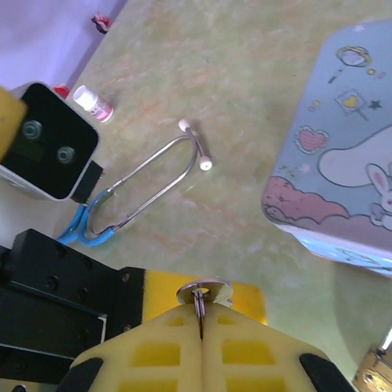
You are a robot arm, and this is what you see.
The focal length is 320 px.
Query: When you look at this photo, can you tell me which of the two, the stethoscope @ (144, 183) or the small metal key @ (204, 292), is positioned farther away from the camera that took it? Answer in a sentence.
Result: In terms of distance to the camera, between the stethoscope @ (144, 183) and the small metal key @ (204, 292) the larger belongs to the stethoscope.
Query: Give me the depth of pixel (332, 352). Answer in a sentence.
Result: The camera is separated from pixel (332, 352) by 192mm.
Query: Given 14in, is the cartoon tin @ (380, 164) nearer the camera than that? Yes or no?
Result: Yes.
